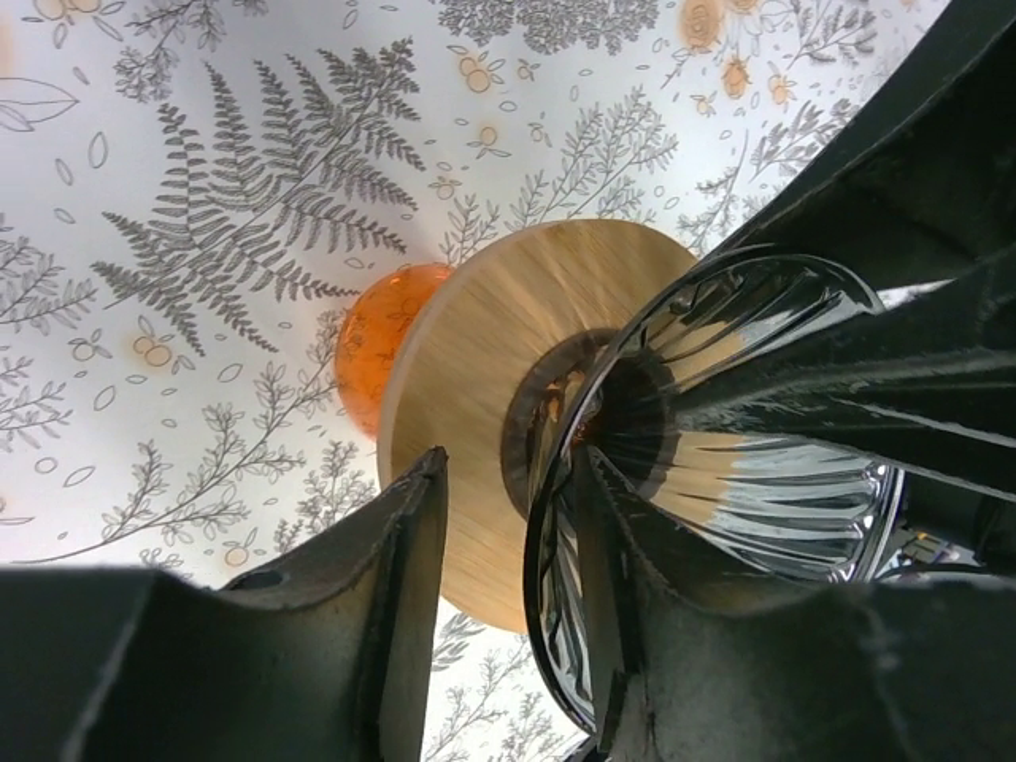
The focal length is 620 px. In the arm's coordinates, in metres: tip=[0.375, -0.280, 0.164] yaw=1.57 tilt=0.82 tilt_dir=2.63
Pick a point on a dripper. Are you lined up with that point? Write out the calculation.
Dripper: at (746, 461)
Spot straight below the gripper: (493, 455)
Gap right in the picture ≈ 0.073 m
Gap up in the picture ≈ -0.008 m
Picture right, in the arm's axes = (cos(yaw), sin(yaw)) = (cos(1.57), sin(1.57)) = (0.001, 1.000)
Picture up, in the arm's axes = (-sin(yaw), cos(yaw)) = (-1.000, 0.001)
Move = gap right * picture right + gap up * picture up = 0.073 * (0.001, 1.000) + (-0.008) * (-1.000, 0.001) = (0.008, 0.073) m
Goal = tip + move = (0.375, -0.280) + (0.008, 0.073) = (0.383, -0.207) m
Distance to move = sqrt(0.008^2 + 0.073^2) = 0.073 m
Lined up (within 0.02 m)? 0.073 >= 0.02, so no
